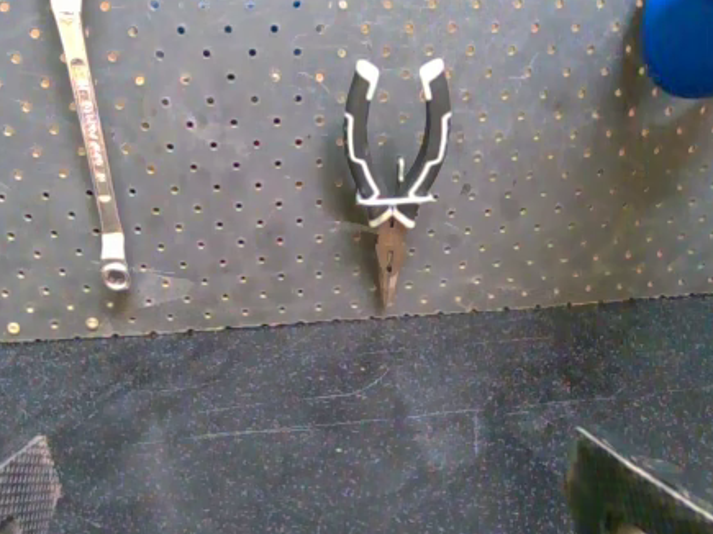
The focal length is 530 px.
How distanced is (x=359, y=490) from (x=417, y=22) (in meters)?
0.26

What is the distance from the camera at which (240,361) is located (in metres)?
0.34

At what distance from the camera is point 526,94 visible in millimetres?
345

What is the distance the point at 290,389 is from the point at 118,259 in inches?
5.23

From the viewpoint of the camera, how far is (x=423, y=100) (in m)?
0.33

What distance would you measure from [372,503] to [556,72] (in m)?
0.28

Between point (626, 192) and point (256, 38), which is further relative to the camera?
point (626, 192)

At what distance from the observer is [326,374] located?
1.109 ft

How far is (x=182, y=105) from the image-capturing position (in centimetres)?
29.9

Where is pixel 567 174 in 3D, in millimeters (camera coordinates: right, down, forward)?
(141, -63, 376)

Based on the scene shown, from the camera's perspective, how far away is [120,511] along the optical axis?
0.24 metres

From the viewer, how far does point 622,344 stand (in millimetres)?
388

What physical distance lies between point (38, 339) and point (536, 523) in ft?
1.05

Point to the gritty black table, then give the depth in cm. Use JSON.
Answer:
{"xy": [277, 405], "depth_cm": 31.0}

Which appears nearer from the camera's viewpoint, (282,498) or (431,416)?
(282,498)

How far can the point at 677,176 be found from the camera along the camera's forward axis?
0.40 meters

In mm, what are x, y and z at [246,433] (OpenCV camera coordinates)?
(-62, 93, 291)
